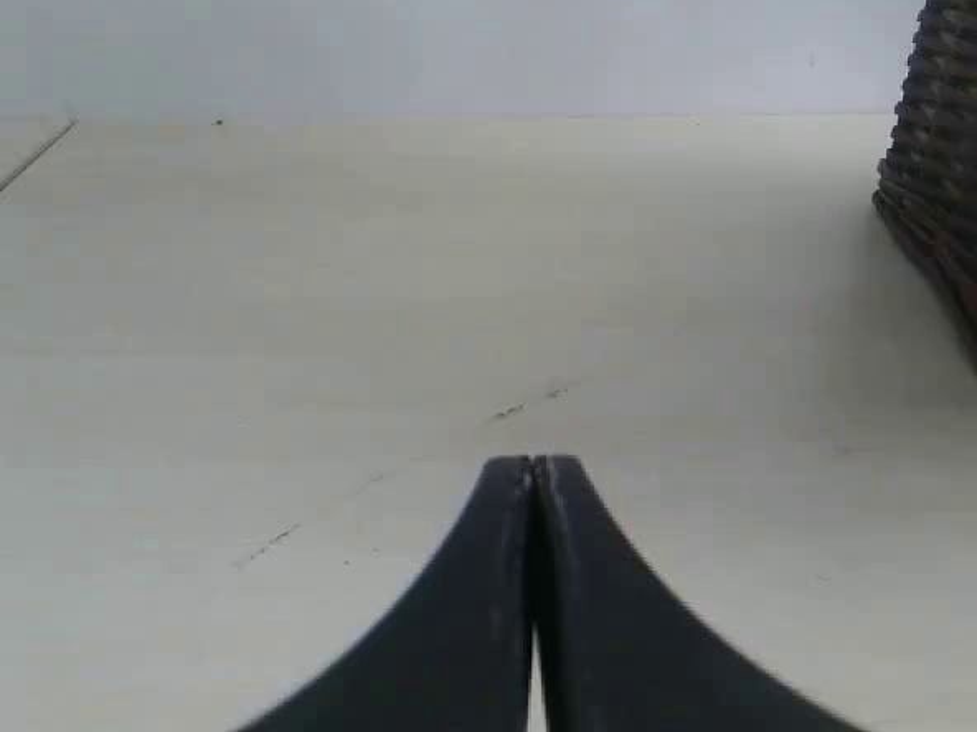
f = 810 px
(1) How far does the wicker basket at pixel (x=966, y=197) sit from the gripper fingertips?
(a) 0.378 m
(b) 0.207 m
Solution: (a)
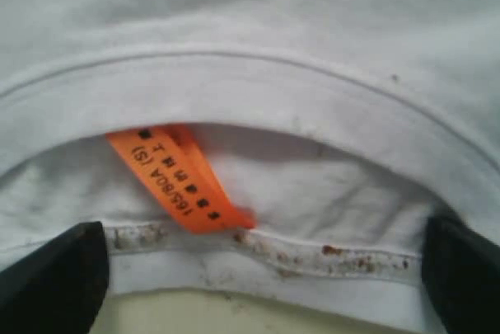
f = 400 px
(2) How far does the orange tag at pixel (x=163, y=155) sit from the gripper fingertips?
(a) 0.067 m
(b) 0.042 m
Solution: (b)
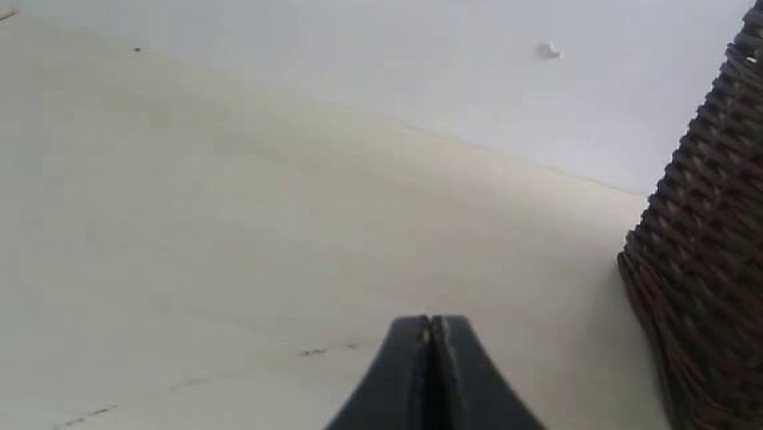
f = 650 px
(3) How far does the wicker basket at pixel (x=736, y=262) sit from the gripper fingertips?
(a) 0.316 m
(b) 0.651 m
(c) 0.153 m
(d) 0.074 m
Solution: (a)
